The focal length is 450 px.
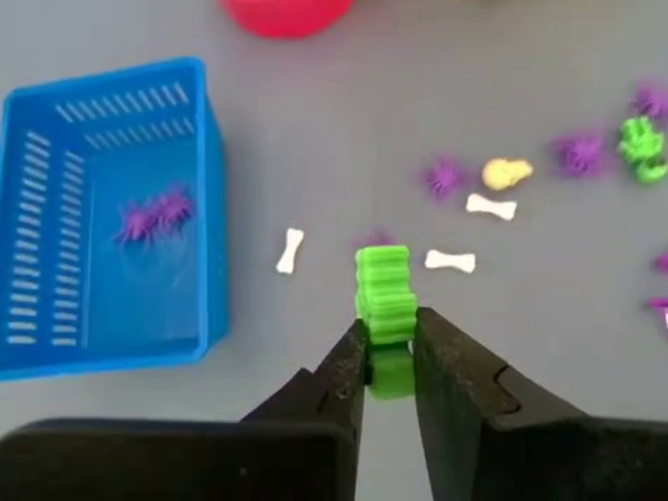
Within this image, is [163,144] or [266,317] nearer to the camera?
[266,317]

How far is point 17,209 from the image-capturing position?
0.764 feet

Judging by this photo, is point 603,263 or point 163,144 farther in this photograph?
point 163,144

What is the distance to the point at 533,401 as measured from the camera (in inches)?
2.49

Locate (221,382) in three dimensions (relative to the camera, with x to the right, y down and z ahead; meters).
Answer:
(-0.061, 0.072, 0.244)

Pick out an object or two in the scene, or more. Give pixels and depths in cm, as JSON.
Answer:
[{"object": "purple spider", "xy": [178, 205], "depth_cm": 26.9}, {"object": "small green ridged trinket", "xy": [384, 295], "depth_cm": 10.3}, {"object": "blue tray", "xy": [102, 216], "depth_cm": 27.6}]

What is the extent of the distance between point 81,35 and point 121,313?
20.7 cm

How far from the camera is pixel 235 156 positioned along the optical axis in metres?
0.277

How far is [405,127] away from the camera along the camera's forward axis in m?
0.266

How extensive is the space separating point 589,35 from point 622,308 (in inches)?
6.30

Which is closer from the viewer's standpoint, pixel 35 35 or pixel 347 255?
pixel 347 255

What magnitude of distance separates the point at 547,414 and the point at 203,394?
8.52 inches

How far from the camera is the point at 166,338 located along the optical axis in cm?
25.2

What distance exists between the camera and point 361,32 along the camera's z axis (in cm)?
28.6

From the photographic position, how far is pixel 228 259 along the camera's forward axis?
260 mm

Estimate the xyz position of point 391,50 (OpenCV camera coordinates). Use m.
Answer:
(0.036, -0.124, 0.280)

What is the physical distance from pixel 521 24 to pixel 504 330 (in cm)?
18.4

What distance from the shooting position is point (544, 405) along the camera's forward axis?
0.063m
